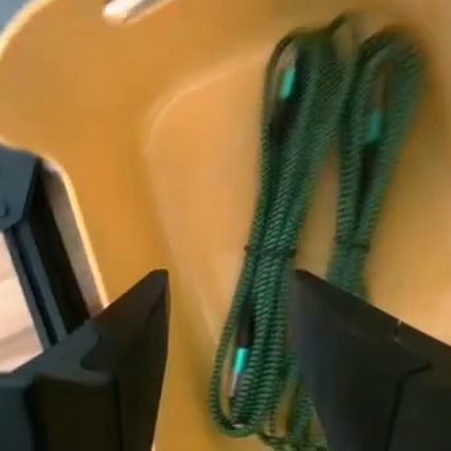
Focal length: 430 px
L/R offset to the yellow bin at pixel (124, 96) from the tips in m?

0.040 metres left

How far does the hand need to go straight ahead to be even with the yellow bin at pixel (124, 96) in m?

0.091 metres

